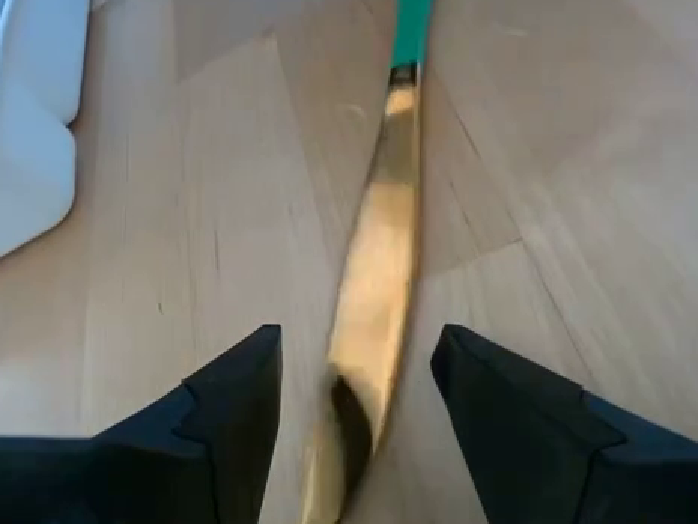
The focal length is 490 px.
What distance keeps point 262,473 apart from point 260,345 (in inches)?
0.90

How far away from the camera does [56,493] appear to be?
0.03m

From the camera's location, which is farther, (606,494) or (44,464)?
(606,494)

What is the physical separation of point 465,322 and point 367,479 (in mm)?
43

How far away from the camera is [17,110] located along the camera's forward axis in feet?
0.57

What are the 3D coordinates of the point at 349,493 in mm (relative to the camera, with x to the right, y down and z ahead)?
(0, 53, 112)

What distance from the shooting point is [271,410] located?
0.09 meters

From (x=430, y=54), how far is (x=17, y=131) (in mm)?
150

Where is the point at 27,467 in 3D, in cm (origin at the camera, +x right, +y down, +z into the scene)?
(-2.3, 1.5, 3.3)

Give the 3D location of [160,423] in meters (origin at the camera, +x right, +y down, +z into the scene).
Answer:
(-0.025, 0.021, 0.062)

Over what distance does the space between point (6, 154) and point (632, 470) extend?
0.20 meters

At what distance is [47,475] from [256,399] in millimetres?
47

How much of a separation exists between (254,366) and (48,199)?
5.78 inches

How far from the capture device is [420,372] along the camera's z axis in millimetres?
119

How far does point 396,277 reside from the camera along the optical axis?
0.13 meters

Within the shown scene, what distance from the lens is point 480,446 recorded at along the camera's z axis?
0.288 ft

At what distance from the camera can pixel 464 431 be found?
9.4 cm

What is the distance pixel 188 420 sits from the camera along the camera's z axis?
0.06m

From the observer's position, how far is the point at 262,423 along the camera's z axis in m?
0.08
